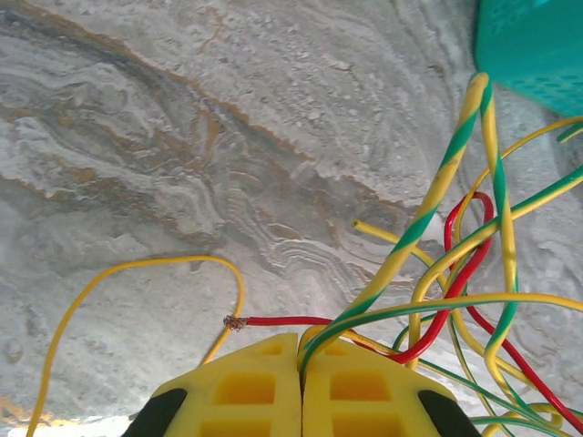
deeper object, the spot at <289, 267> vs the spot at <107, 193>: The spot at <289, 267>
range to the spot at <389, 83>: 186 mm
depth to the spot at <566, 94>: 205 mm
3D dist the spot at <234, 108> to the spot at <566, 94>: 192 mm
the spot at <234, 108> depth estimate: 148 mm
